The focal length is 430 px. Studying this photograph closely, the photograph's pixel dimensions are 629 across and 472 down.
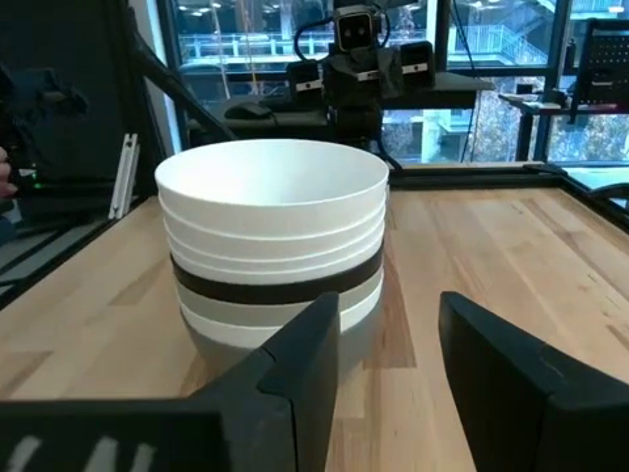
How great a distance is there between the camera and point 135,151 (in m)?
0.746

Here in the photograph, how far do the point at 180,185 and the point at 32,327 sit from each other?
24.8 cm

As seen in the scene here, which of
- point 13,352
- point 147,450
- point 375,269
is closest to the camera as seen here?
point 147,450

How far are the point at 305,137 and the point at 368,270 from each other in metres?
0.855

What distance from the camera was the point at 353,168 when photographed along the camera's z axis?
347 mm

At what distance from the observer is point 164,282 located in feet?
1.612

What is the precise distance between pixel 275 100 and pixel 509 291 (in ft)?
3.145

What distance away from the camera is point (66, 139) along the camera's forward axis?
31.19 inches

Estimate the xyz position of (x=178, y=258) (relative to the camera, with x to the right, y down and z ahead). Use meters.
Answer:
(-0.084, 0.014, 0.277)

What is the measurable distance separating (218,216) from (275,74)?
3.567 m

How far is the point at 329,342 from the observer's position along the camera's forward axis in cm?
8.1

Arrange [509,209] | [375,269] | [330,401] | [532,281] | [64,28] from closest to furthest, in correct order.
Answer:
[330,401]
[375,269]
[532,281]
[509,209]
[64,28]

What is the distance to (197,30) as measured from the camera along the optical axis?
348.4 centimetres

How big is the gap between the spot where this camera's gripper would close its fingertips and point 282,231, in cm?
13.6

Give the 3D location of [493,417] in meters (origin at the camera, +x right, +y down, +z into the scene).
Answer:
(0.032, 0.032, 0.072)

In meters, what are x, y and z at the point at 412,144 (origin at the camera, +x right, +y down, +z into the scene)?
(0.807, -0.747, 3.440)

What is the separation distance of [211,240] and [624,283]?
43.7 centimetres

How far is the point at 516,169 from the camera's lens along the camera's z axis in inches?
30.86

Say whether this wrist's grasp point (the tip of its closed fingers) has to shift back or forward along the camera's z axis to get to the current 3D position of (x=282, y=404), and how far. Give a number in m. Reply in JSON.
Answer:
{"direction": "back", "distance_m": 0.051}

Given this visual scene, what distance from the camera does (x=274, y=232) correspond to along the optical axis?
237 millimetres

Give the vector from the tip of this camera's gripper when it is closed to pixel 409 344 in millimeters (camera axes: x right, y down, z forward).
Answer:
(62, 76, 259)

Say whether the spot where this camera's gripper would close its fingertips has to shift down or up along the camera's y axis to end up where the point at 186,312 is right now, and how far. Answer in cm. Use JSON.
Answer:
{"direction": "down", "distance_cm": 3.3}

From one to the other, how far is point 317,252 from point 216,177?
5.41 inches

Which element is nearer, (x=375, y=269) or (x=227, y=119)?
(x=375, y=269)

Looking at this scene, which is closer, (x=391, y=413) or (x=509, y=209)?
(x=391, y=413)

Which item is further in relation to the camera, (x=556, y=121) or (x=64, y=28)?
(x=556, y=121)

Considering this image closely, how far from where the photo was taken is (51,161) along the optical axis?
81.6 centimetres
